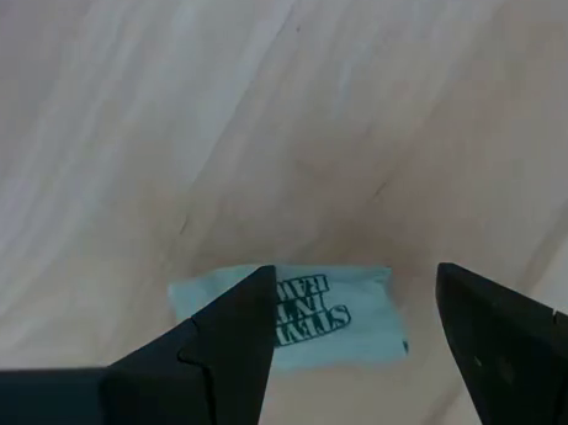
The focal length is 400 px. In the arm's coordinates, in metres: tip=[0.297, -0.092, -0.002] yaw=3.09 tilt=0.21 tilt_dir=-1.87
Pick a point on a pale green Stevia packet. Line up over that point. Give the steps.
Pale green Stevia packet: at (298, 317)
Spot straight below the gripper: (351, 271)
Offset right in the picture ≈ -0.015 m
Offset up in the picture ≈ -0.013 m
Picture right, in the arm's axes = (cos(yaw), sin(yaw)) = (cos(3.09), sin(3.09)) = (-0.999, 0.052)
Picture up, in the arm's axes = (-sin(yaw), cos(yaw)) = (-0.052, -0.999)
Move = offset right · picture right + offset up · picture up = -0.015 · (-0.999, 0.052) + (-0.013) · (-0.052, -0.999) = (0.016, 0.012) m
New position = tip + move = (0.297, -0.092) + (0.016, 0.012) = (0.313, -0.080) m
Distance to move = √(0.016² + 0.012²) = 0.02000 m
Lined up before the move (within 0.02 m)? 0.02000 ≥ 0.02, so no
